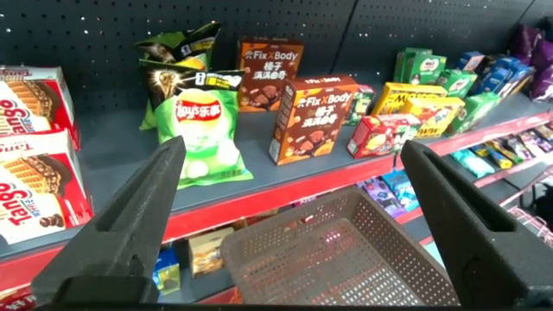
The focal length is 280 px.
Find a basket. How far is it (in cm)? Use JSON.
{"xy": [336, 250], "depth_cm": 62.5}
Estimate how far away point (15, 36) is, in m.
0.444
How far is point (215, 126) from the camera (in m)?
0.480
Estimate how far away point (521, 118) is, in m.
0.987
